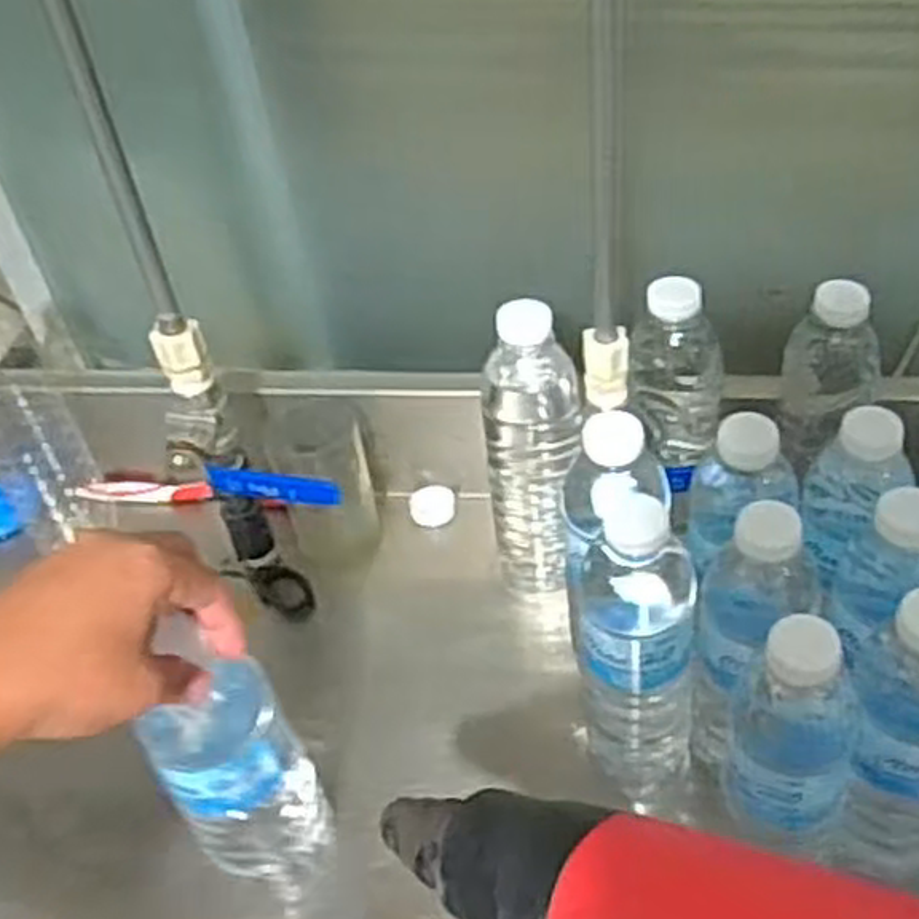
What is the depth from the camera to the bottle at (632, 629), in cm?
60.2
